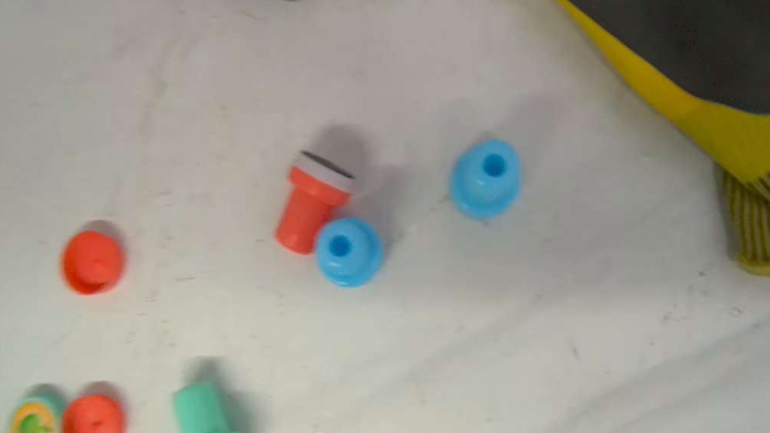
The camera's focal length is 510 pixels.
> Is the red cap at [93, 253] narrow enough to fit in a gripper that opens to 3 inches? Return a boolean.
True
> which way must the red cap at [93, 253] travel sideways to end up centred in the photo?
Right.
